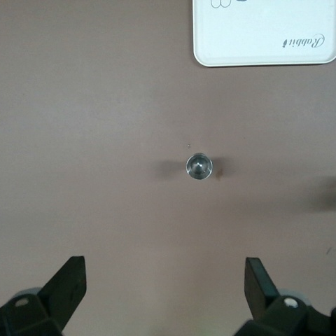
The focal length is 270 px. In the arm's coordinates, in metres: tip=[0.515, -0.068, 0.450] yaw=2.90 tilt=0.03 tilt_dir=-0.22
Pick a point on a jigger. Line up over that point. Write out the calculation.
Jigger: at (198, 166)
Going straight down, the gripper lands at: (184, 180)
Gap right in the picture: about 0.030 m
Gap up in the picture: about 0.035 m
Picture right, in the arm's axes = (cos(yaw), sin(yaw)) = (cos(2.90), sin(2.90)) = (-0.971, 0.239)
Picture up, in the arm's axes = (-sin(yaw), cos(yaw)) = (-0.239, -0.971)
Move = gap right * picture right + gap up * picture up = 0.030 * (-0.971, 0.239) + 0.035 * (-0.239, -0.971) = (-0.037, -0.027) m
Goal = tip + move = (0.515, -0.068) + (-0.037, -0.027) = (0.478, -0.095) m
Distance to move = sqrt((-0.037)^2 + (-0.027)^2) = 0.046 m
Lined up already (within 0.02 m)? 0.046 >= 0.02, so no
